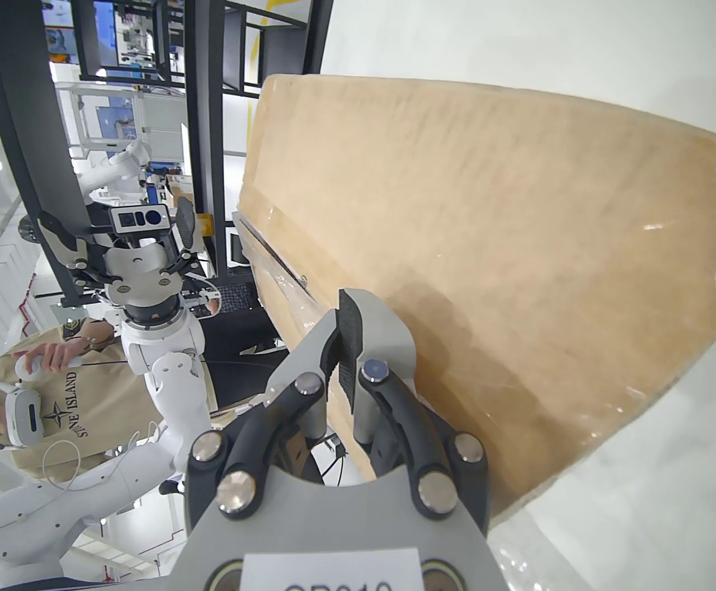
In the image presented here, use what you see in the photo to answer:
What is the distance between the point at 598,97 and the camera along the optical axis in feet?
0.533

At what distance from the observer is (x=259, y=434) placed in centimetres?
6.8

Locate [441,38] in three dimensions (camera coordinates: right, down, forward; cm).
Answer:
(9.7, -25.9, 24.7)

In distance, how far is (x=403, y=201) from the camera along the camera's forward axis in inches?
4.36

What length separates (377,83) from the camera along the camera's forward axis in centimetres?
11.7

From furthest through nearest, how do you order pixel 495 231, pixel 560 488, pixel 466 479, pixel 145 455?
1. pixel 145 455
2. pixel 560 488
3. pixel 495 231
4. pixel 466 479

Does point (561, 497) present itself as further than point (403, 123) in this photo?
Yes

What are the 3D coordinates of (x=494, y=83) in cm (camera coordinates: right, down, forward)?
(13.1, -18.7, 21.8)

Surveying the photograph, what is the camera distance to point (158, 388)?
1.313 ft

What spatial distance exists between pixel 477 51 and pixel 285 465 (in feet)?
1.099

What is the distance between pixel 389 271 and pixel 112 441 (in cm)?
99.3

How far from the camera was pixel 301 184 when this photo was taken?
0.173 metres

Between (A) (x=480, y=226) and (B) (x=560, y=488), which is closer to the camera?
(A) (x=480, y=226)

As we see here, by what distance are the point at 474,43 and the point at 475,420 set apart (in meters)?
0.312

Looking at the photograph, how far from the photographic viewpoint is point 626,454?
187 millimetres

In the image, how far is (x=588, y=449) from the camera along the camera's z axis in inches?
2.65

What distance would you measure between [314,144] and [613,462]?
1.059 feet

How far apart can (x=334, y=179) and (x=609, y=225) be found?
0.119 meters

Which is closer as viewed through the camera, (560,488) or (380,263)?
(380,263)

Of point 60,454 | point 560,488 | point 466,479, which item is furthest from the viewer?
point 60,454

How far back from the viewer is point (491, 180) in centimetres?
8.5

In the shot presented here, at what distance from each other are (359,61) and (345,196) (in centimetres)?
34.4

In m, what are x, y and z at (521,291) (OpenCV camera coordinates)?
(0.054, -0.002, 0.081)
